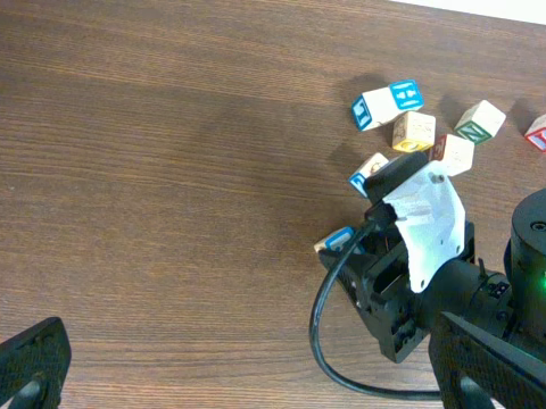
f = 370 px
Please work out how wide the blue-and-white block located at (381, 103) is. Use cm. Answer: 3.3 cm
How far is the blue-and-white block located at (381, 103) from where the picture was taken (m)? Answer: 0.371 m
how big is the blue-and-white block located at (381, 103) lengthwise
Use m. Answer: 0.071 m
